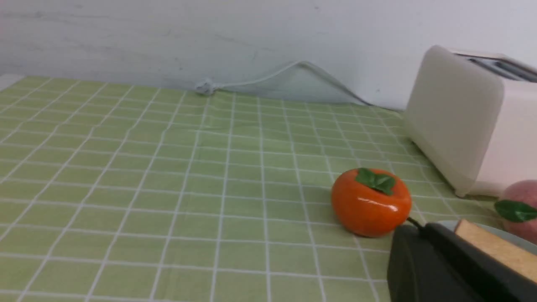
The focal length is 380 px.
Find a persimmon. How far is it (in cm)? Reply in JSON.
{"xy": [371, 199], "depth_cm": 35.7}
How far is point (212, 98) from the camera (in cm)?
68.8
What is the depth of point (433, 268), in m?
0.09
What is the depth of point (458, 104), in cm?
46.5
